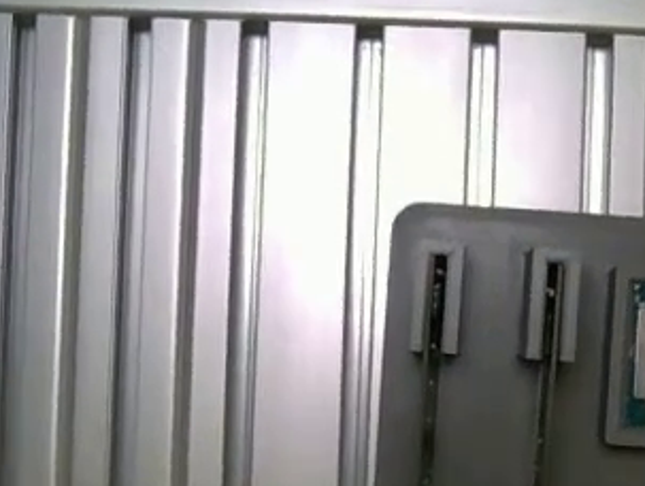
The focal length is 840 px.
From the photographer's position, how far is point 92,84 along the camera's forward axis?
307 mm

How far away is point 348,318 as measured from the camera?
0.942 ft

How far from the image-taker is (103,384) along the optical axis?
29.4cm

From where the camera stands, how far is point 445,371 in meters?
0.272

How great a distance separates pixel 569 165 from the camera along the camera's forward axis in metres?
0.282

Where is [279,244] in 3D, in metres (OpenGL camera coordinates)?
(-0.014, -0.001, -0.293)

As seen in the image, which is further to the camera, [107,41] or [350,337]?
[107,41]

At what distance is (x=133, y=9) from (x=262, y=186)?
0.249 ft

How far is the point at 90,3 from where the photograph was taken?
0.311 metres

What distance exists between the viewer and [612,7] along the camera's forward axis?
0.288 meters

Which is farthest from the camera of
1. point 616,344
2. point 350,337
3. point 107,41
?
point 107,41

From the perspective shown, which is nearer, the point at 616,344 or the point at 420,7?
the point at 616,344

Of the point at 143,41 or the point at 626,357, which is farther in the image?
the point at 143,41

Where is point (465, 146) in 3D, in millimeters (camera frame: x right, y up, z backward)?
(49, 33, -288)

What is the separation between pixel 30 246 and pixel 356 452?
0.433ft

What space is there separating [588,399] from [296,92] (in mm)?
144

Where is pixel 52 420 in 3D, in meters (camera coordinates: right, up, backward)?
(-0.092, -0.061, -0.295)

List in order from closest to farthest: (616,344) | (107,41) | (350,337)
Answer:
(616,344)
(350,337)
(107,41)

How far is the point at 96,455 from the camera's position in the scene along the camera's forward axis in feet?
0.956

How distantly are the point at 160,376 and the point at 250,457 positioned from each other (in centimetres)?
4.1

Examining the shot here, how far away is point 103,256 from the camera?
300 mm

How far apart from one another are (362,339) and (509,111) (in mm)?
93

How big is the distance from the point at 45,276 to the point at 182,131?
0.068 meters
